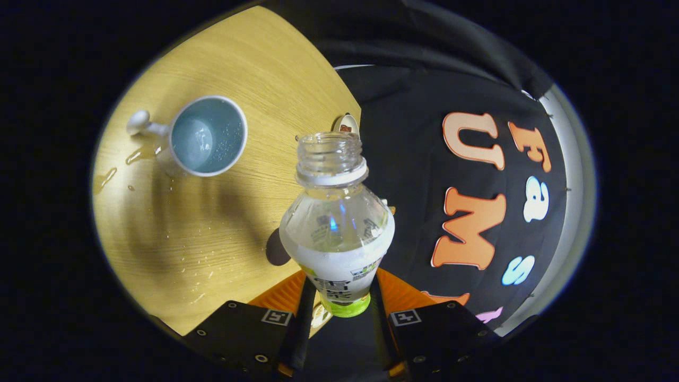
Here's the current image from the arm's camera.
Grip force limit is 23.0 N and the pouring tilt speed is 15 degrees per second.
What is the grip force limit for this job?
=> The grip force limit is 23.0 N.
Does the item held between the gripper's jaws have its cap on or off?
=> Its cap is off.
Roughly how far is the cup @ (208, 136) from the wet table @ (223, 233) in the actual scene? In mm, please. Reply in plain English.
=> Around 152 millimeters.
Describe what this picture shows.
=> A gripper holds a clear plastic bottle near a wooden table with a mug and some spilled liquid on it, with colourful letters on a dark cloth to the right.
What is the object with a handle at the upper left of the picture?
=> It is a mug.
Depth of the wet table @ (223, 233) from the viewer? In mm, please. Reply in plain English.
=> Close to 198 millimeters.
